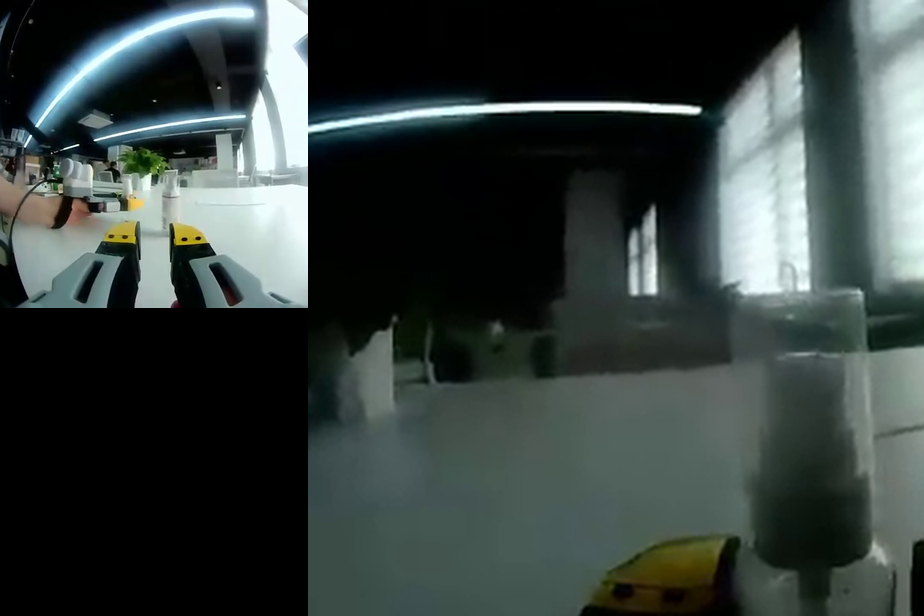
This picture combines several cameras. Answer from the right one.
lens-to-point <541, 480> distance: 0.4 meters
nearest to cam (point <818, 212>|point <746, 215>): Point <818, 212>
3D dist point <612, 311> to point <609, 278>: 3.3 meters
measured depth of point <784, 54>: 2.8 meters
